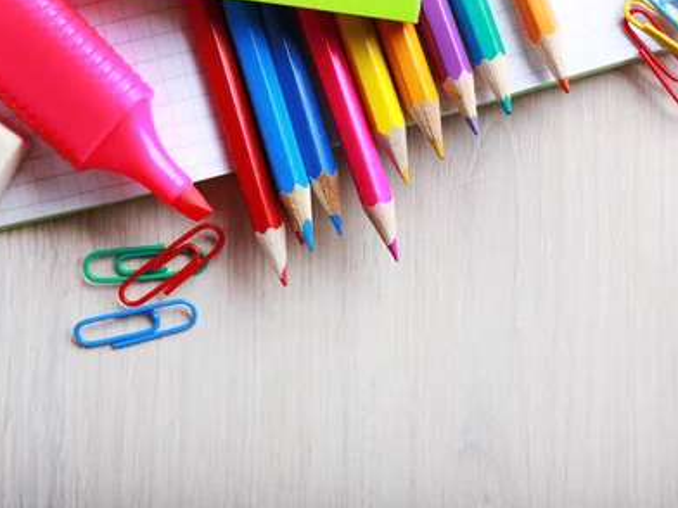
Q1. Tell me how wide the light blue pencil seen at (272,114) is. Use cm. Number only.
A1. 0.8

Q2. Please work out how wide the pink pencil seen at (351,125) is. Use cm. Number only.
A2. 0.7

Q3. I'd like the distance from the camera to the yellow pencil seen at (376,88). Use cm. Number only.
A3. 33.0

